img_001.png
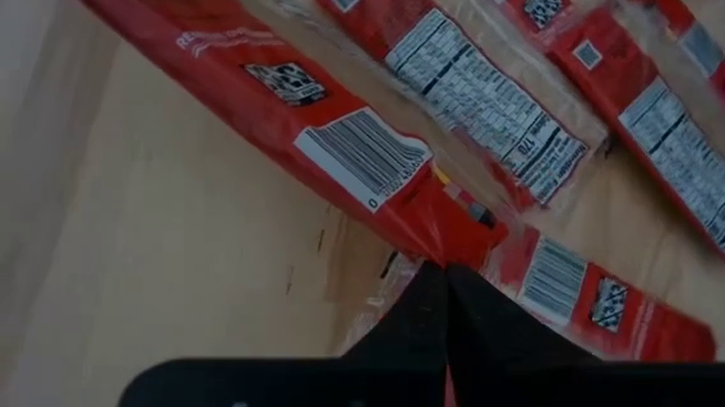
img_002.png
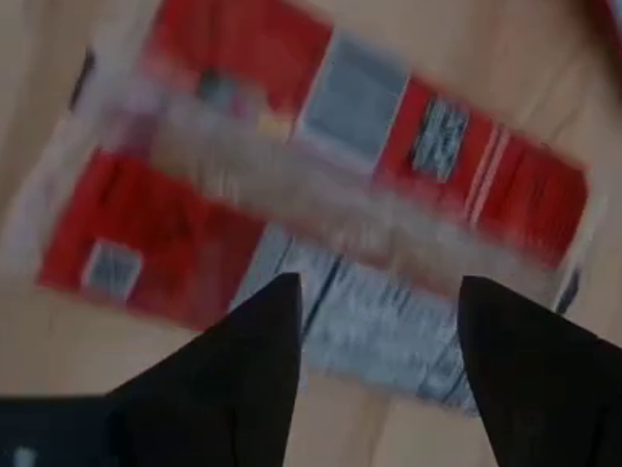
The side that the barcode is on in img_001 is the right.
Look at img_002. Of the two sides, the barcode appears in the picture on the left.
